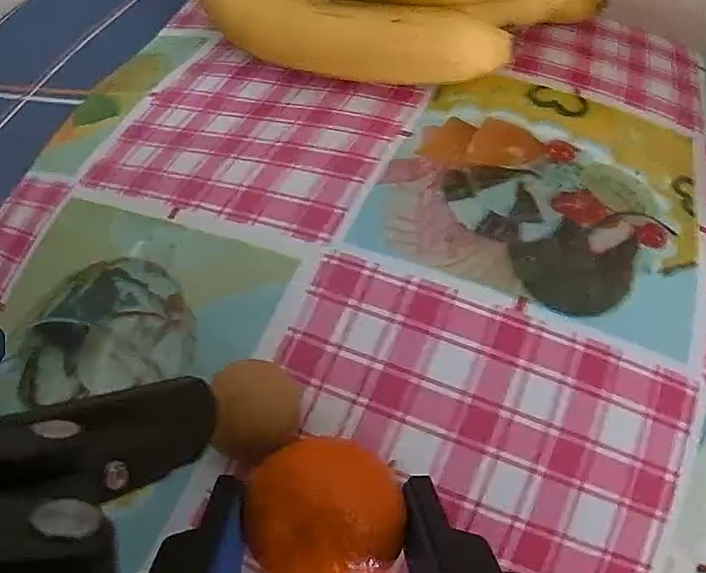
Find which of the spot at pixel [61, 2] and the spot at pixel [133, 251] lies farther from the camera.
spot at pixel [61, 2]

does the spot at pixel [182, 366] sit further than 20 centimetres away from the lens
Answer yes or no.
No

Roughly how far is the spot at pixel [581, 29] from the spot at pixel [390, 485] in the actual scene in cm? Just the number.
24.5

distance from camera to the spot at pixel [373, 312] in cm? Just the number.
15.1

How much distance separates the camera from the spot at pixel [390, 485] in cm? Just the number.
10.2

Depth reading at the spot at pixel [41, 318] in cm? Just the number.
16.7

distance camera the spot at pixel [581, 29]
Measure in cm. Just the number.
22.9

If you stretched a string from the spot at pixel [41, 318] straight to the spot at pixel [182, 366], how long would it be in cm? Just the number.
6.7

